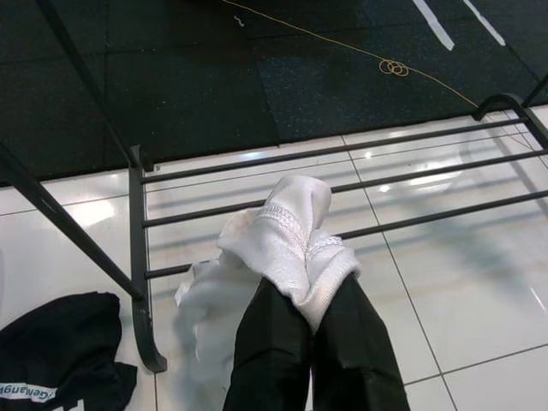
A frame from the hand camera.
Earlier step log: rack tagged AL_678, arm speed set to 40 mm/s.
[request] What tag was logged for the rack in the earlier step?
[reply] AL_678
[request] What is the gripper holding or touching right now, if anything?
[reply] The gripper has hold of a white cloth.
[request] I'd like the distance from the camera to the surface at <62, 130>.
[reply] 91.4cm
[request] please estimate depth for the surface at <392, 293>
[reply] 75.8cm
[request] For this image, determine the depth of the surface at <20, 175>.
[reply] 29.2cm
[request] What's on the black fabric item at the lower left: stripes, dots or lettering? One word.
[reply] Lettering
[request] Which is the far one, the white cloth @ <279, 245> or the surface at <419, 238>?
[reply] the surface at <419, 238>
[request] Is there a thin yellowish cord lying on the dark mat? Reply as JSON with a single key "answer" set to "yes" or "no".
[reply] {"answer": "yes"}
